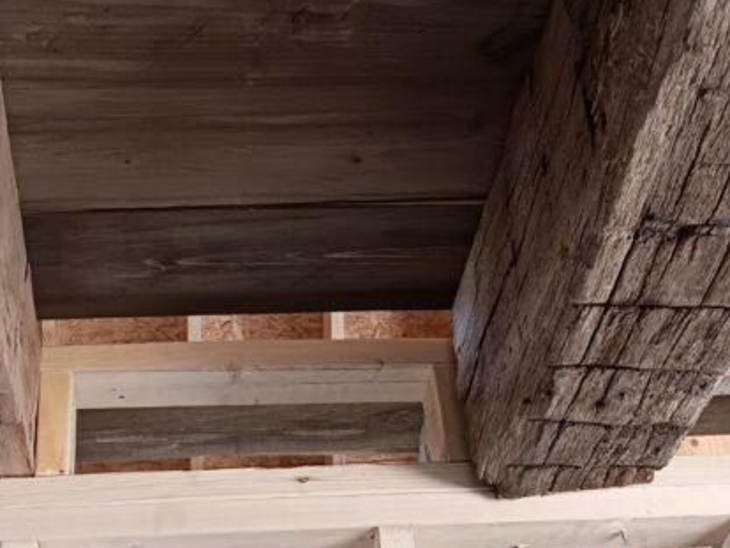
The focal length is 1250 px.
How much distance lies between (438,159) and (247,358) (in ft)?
1.63

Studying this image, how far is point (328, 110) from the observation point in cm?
135

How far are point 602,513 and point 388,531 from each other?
10.8 inches

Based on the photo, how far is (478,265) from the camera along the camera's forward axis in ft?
5.11

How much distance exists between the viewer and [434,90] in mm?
1340

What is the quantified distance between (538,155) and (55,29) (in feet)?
1.64

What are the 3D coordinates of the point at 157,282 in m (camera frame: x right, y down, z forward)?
(-0.27, 0.01, 1.59)

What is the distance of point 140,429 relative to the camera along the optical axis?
1.90m

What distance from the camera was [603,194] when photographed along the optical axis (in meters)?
1.10

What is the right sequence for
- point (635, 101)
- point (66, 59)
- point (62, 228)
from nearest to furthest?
point (635, 101), point (66, 59), point (62, 228)

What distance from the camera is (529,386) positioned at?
1393 millimetres

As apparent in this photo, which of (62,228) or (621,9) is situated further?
(62,228)

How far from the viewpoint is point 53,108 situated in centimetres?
129

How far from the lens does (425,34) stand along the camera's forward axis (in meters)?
1.26

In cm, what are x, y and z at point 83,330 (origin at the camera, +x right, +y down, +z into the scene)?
(-89, 18, 389)

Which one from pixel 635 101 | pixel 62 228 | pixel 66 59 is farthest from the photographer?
pixel 62 228

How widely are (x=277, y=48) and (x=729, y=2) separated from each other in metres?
0.49

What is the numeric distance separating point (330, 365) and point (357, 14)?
2.25 ft

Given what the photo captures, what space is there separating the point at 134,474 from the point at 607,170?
0.80m

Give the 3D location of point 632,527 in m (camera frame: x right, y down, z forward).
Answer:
(0.33, 0.32, 1.64)

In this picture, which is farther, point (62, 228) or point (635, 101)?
point (62, 228)

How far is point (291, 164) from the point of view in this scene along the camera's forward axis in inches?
55.9

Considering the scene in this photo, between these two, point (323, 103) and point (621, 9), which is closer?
point (621, 9)
